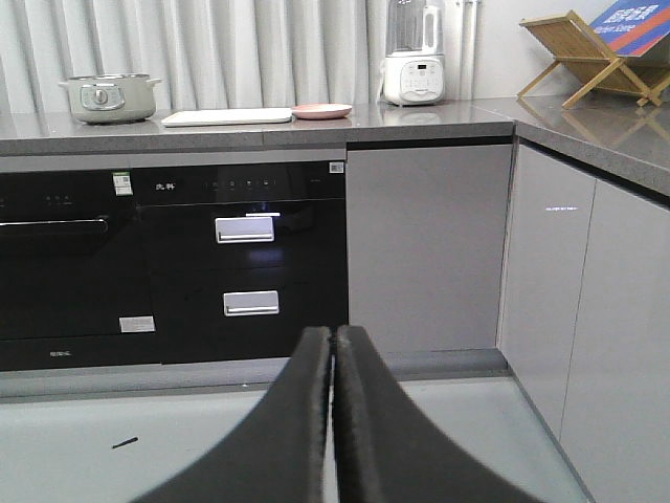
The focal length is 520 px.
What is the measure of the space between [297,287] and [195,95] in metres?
0.916

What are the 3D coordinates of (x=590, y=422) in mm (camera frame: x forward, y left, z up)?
(1091, -534, -389)

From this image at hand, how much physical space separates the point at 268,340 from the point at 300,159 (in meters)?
0.587

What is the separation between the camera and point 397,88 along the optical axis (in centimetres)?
181.0

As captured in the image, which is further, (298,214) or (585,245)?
(298,214)

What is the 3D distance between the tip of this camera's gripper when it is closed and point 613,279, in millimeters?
1008

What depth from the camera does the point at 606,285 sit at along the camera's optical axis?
3.305 feet

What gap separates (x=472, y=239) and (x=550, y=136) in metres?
0.414

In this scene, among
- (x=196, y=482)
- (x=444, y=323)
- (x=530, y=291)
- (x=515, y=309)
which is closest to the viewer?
(x=196, y=482)

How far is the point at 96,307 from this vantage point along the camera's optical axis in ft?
5.141

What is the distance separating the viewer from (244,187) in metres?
1.460

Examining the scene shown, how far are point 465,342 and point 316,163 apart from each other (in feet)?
2.452

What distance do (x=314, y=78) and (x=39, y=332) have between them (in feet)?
4.155

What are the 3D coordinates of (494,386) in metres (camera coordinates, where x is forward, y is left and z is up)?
(1.654, -0.507, -0.476)

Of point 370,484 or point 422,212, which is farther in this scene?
point 422,212

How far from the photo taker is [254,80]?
195.7cm

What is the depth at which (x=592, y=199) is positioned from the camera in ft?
3.445

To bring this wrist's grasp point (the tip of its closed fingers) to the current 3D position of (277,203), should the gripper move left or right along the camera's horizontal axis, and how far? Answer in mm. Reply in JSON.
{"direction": "left", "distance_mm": 160}

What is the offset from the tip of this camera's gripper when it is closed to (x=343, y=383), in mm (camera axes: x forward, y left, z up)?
(-25, -2, 3)

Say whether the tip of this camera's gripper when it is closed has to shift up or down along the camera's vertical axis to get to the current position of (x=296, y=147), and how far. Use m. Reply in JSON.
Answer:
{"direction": "up", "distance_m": 0.272}

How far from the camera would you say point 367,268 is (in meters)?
1.559

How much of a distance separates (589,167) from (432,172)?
1.465ft

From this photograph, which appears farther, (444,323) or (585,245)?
(444,323)

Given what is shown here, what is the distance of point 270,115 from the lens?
1602mm

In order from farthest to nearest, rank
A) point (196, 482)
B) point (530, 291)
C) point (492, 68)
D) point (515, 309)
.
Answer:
point (492, 68)
point (515, 309)
point (530, 291)
point (196, 482)

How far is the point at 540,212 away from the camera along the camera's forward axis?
129.4cm

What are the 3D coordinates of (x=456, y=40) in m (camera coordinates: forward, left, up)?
(1.916, -0.450, 0.716)
